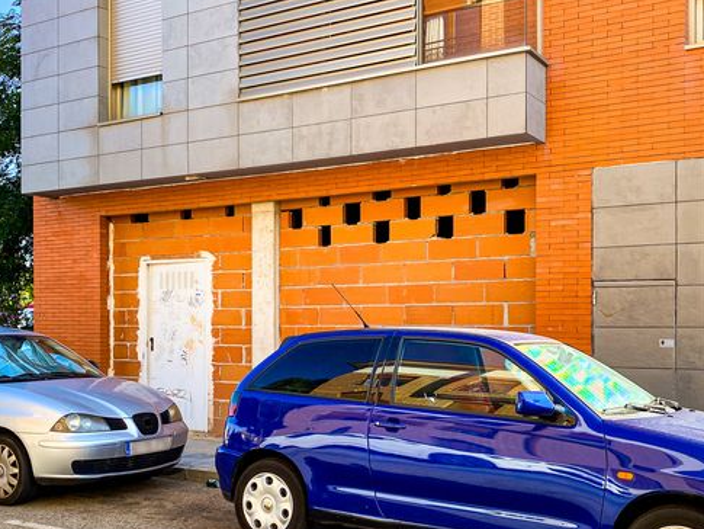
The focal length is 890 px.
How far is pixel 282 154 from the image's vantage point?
1149 cm

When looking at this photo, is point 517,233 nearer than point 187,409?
Yes

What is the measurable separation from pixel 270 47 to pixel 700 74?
5320 mm

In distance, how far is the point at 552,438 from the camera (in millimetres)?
5372

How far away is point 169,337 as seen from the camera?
13.3 m

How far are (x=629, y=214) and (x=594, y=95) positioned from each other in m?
1.40

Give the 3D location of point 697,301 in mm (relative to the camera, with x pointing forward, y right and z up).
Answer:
(9178, 3498, -385)

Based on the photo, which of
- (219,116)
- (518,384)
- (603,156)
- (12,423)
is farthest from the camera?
(219,116)

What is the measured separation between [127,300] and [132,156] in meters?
2.36

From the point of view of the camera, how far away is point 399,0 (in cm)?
1082

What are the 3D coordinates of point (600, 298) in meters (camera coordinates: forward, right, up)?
(9.68, 2.67, -0.38)

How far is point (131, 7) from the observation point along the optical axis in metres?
13.7

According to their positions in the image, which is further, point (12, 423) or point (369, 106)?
point (369, 106)

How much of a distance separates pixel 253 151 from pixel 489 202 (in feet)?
10.5

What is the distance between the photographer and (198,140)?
40.2ft

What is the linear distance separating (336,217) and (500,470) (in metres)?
6.82

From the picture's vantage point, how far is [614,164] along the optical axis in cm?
982

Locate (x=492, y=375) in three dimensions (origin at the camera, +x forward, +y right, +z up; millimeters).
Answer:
(5830, 922, -731)

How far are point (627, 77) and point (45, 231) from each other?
9473mm

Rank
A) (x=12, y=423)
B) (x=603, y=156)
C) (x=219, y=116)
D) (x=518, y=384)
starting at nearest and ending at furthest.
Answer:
(x=518, y=384) < (x=12, y=423) < (x=603, y=156) < (x=219, y=116)

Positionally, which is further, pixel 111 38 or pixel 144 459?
pixel 111 38

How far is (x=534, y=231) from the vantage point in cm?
1038

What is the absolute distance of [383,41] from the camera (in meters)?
10.9
